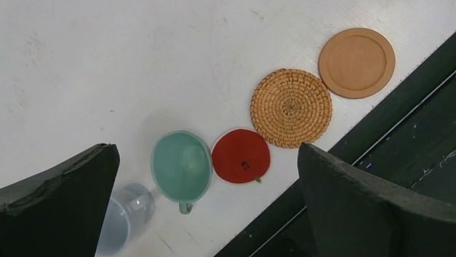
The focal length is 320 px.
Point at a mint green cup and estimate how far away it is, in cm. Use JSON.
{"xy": [182, 166], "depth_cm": 46.7}
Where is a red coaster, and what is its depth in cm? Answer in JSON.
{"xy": [241, 155], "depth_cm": 45.1}
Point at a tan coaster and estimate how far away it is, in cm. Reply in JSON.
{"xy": [291, 99], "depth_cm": 42.5}
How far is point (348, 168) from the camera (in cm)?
10.7
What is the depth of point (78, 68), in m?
0.53
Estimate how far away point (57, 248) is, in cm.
9.3
